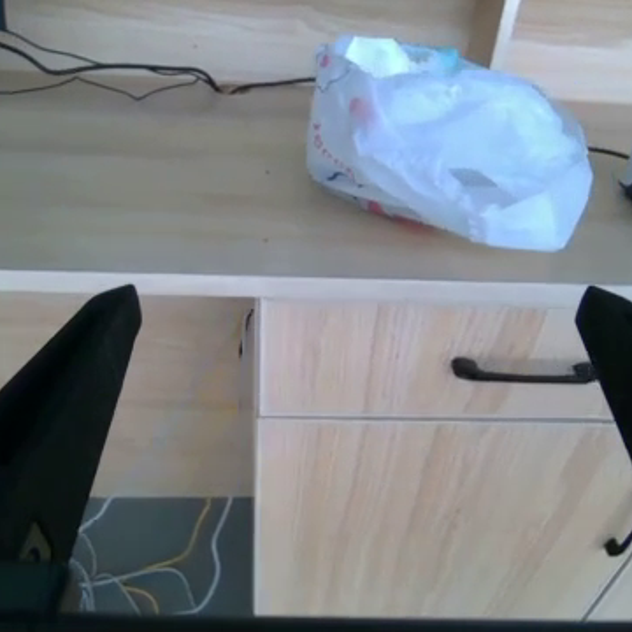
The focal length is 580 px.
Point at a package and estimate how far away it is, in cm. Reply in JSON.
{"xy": [445, 143], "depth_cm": 38.2}
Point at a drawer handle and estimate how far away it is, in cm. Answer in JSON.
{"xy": [467, 371], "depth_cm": 48.6}
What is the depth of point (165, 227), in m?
0.471
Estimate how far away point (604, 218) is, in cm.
54.8
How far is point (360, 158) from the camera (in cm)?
39.9
